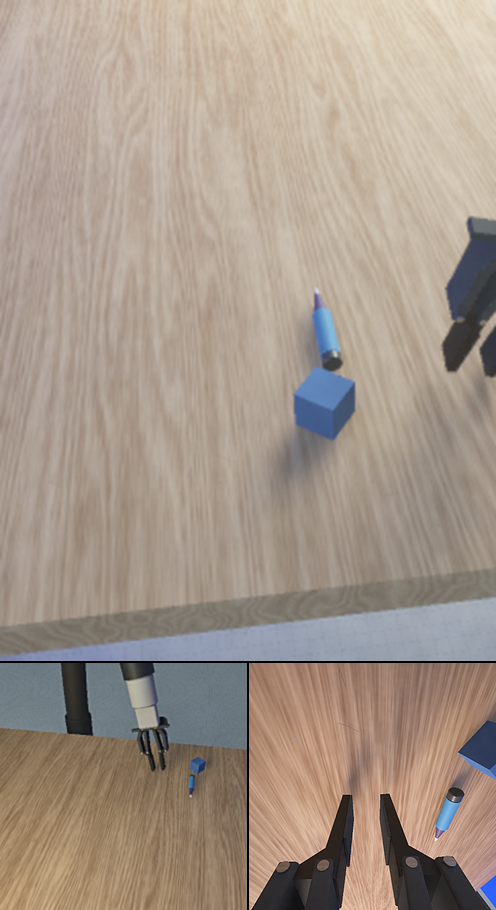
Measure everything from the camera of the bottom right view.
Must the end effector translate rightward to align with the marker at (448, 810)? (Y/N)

Y

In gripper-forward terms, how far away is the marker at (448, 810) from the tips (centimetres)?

around 2.6 centimetres

